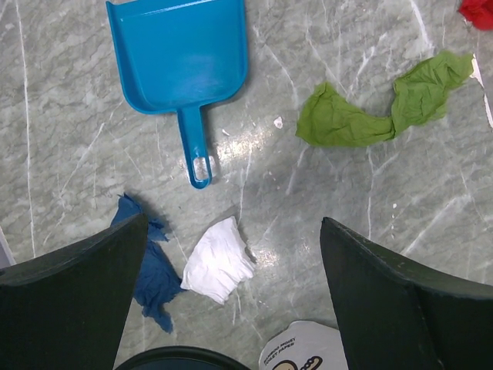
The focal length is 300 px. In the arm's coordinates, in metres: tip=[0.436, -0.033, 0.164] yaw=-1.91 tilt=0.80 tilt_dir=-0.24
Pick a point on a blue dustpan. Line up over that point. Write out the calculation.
Blue dustpan: pixel (182, 49)
Spot straight below the gripper: (255, 192)
Offset right in the image ~ -0.071 m
Offset up in the image ~ 0.134 m
Image right, in the arm's axes = (cos(yaw), sin(yaw)) = (cos(-1.91), sin(-1.91)) = (-0.333, -0.943)
Image up, in the arm's axes = (-sin(yaw), cos(yaw)) = (0.943, -0.333)
Move = offset right * image right + offset up * image up = -0.071 * (-0.333, -0.943) + 0.134 * (0.943, -0.333) = (0.150, 0.022) m
Target = tip + move = (0.436, -0.033) + (0.150, 0.022) = (0.586, -0.011) m
Distance to move = sqrt(0.150**2 + 0.022**2) = 0.152 m
Lined up before the move (within 0.02 m)? 0.152 >= 0.02, so no
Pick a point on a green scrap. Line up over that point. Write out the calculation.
Green scrap: pixel (329, 122)
Spot straight below the gripper: (255, 192)
Offset right in the image ~ 0.065 m
Offset up in the image ~ 0.065 m
Image right, in the arm's axes = (cos(yaw), sin(yaw)) = (cos(-1.91), sin(-1.91)) = (-0.333, -0.943)
Image up, in the arm's axes = (-sin(yaw), cos(yaw)) = (0.943, -0.333)
Move = offset right * image right + offset up * image up = 0.065 * (-0.333, -0.943) + 0.065 * (0.943, -0.333) = (0.040, -0.083) m
Target = tip + move = (0.436, -0.033) + (0.040, -0.083) = (0.476, -0.116) m
Distance to move = sqrt(0.040**2 + (-0.083)**2) = 0.092 m
Lined up before the move (within 0.02 m)? 0.092 >= 0.02, so no
